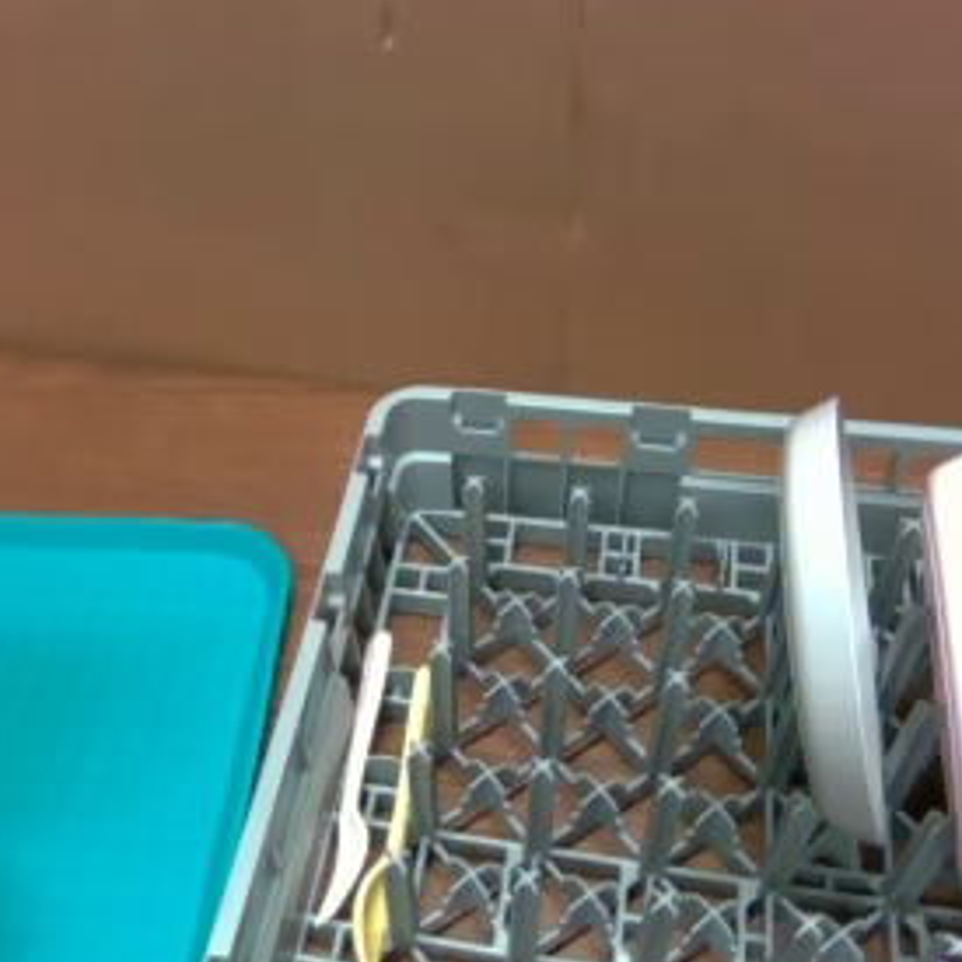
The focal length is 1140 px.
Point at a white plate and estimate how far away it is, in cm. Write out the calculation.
Pixel: (827, 578)
Opposite edges: (801, 419), (857, 838)
Apparent span = √((857 - 801)² + (838 - 419)²) = 423 px
Actual span ≈ 15.8 cm
Depth = focal length × actual span / apparent span = 1140 × 15.8 / 423 = 42.6 cm
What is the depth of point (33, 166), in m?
0.711
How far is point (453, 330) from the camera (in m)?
0.717
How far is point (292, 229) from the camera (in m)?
0.694
